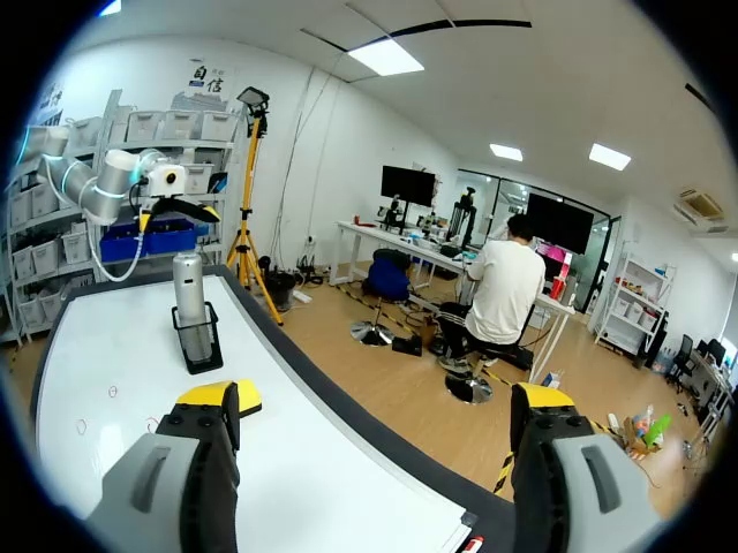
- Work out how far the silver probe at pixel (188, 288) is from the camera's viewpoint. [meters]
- roughly 0.3 meters
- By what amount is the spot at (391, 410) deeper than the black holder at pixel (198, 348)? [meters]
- roughly 1.0 meters
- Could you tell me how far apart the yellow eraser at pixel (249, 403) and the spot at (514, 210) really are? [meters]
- roughly 6.0 meters
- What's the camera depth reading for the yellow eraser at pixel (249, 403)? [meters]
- roughly 0.3 meters
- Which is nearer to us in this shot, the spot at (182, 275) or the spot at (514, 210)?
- the spot at (182, 275)
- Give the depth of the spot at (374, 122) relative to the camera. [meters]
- roughly 3.1 meters
